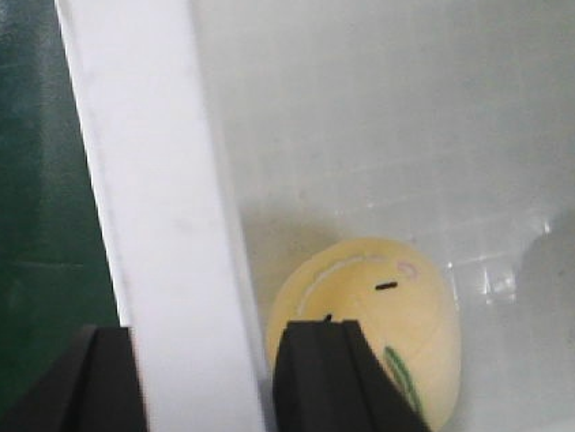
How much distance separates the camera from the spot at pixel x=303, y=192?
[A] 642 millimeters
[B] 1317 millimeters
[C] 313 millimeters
[C]
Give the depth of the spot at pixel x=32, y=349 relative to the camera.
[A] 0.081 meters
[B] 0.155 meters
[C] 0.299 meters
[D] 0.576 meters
[C]
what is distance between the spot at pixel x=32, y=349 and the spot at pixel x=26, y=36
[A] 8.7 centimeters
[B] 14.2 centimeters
[B]
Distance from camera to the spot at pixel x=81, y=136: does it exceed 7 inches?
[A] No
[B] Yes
[B]
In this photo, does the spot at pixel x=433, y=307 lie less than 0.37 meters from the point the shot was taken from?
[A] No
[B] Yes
[B]
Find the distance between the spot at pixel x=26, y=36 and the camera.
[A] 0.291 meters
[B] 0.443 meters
[A]
